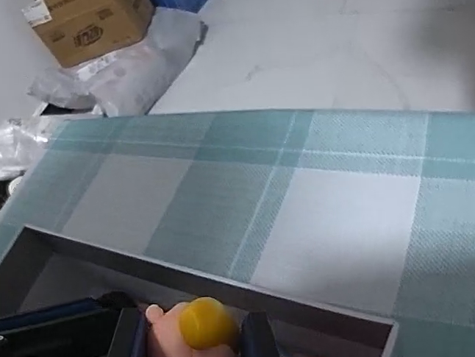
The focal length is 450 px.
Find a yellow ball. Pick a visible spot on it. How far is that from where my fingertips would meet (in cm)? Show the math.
Where the fingertips would meet: pixel (199, 331), depth ≈ 12.9 cm
Yellow ball: pixel (206, 323), depth ≈ 10.6 cm
Forward = object depth − fingertip depth = 10.6 − 12.9 = -2.3 cm
Right of the fingertips ≈ 0.1 cm
Down from the fingertips ≈ -0.9 cm
Distance = √(forward² + right² + down²) = √((-2.3)² + 0.1² + (-0.9)²) = 2.5 cm
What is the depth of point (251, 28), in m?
1.133
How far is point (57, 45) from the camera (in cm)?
109.1
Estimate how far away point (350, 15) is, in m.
1.001
